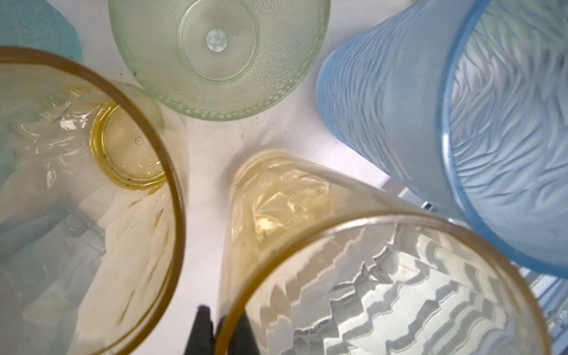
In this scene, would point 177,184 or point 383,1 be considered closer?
point 177,184

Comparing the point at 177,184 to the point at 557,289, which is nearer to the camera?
the point at 177,184

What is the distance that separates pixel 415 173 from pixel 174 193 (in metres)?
0.068

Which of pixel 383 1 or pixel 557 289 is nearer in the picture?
pixel 383 1

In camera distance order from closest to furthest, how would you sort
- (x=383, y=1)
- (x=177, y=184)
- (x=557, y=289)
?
1. (x=177, y=184)
2. (x=383, y=1)
3. (x=557, y=289)

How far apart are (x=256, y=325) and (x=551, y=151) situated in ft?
0.408

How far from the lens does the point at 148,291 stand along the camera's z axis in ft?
0.309

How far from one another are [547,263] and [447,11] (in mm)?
66

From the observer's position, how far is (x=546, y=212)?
0.425 feet

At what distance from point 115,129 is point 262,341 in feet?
0.473

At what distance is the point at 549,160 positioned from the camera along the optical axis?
143mm

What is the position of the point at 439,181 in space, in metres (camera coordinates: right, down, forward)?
(0.038, 0.000, 0.093)

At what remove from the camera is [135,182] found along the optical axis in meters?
0.208

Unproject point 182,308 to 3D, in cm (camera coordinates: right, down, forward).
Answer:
(-7.4, 8.6, 23.9)

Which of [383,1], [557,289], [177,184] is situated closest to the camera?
[177,184]

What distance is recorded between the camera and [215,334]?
3.45 inches

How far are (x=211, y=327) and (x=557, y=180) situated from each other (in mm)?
127

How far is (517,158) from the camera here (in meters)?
0.154

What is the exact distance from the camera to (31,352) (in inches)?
3.43

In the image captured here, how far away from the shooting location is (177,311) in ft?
0.782

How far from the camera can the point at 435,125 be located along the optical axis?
0.087 metres

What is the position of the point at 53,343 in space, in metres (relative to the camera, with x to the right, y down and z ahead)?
(-0.066, 0.044, 0.090)

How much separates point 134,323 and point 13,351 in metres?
0.035
